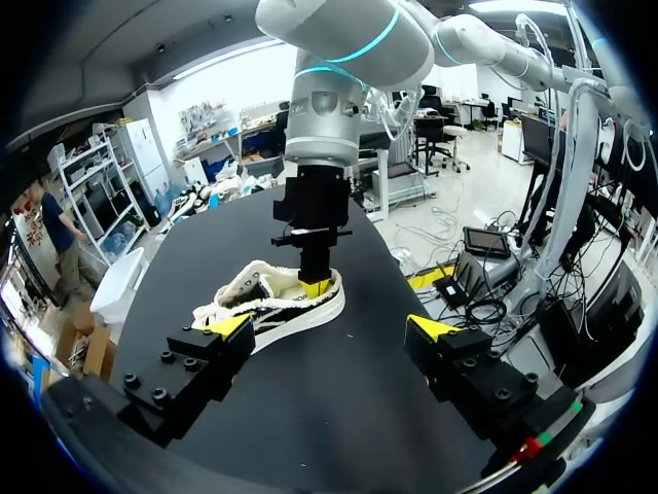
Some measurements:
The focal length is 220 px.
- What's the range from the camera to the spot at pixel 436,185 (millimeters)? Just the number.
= 2127
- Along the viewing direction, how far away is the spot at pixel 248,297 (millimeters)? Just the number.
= 305
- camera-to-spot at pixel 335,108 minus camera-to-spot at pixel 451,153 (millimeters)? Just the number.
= -2480
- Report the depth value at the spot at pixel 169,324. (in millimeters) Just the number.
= 342
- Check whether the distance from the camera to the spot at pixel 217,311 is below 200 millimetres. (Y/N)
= N
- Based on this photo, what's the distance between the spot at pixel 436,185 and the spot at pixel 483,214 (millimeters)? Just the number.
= 659
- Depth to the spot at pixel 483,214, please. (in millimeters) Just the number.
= 1640
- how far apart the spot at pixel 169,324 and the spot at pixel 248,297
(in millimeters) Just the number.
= 239
